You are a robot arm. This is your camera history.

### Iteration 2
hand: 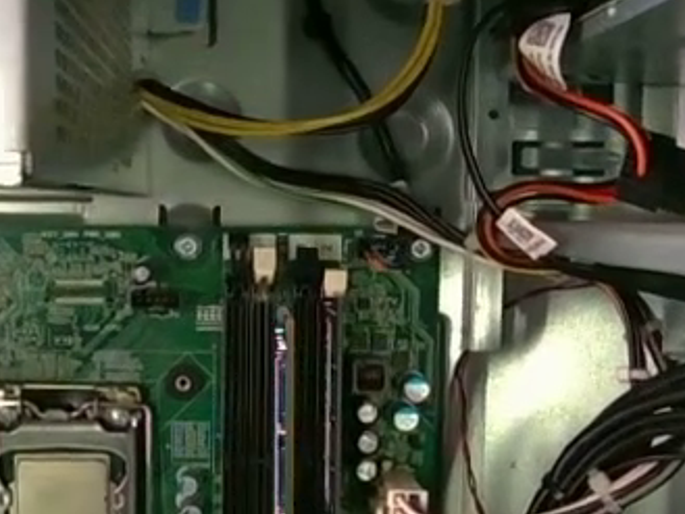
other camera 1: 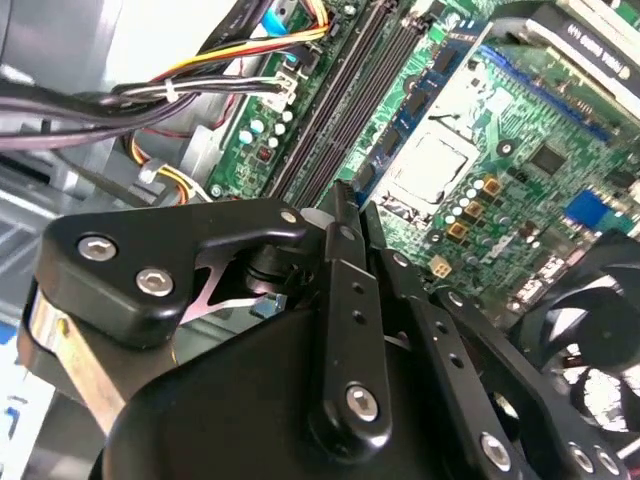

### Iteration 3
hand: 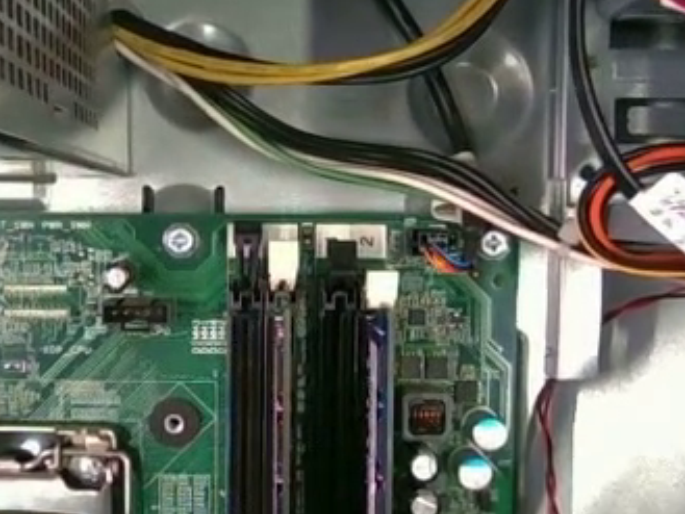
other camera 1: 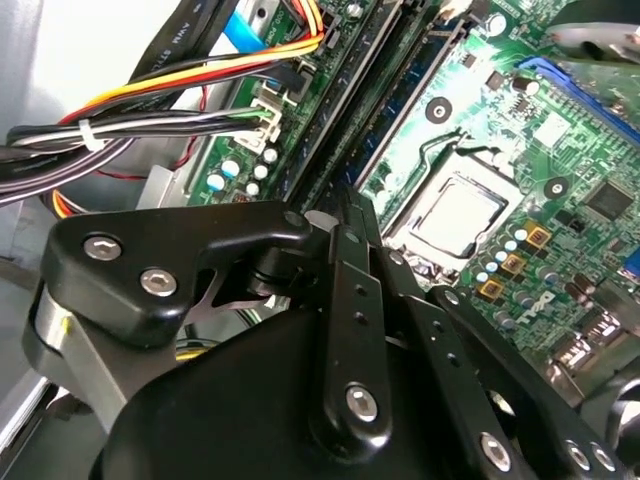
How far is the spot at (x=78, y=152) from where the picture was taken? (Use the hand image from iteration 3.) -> 5.7 inches
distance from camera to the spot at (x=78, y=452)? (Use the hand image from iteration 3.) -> 7.4 inches
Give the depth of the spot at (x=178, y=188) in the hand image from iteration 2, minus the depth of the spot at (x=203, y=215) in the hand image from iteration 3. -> 2.9 inches
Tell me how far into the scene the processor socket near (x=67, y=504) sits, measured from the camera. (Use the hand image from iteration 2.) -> 9.8 inches
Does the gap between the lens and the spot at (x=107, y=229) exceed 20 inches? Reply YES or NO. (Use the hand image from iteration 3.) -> NO
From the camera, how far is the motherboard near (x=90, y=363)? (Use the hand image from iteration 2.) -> 9.9 inches
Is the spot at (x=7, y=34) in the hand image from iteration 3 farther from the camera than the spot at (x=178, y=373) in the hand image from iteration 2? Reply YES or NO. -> NO
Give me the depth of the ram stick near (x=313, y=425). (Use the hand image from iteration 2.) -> 10.1 inches
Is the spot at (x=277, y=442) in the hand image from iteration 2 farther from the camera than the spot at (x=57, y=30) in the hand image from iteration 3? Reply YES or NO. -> YES
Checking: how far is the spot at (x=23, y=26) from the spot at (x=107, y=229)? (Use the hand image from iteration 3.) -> 3.4 inches
